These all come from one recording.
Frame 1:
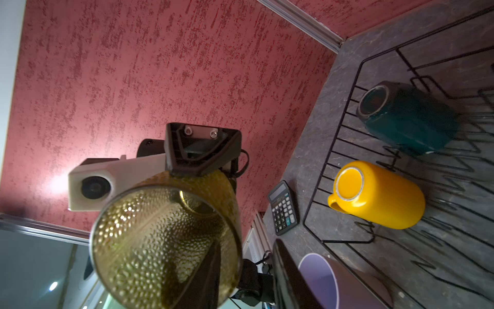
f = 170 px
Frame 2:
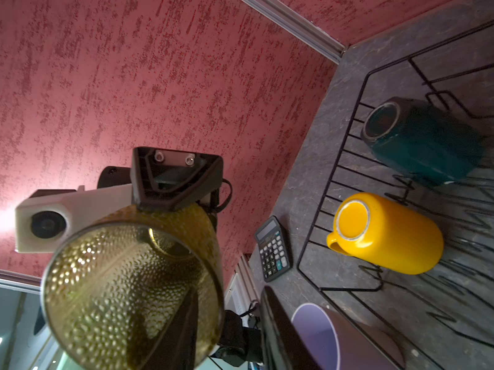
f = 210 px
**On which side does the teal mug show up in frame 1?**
Right

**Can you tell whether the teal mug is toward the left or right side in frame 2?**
Right

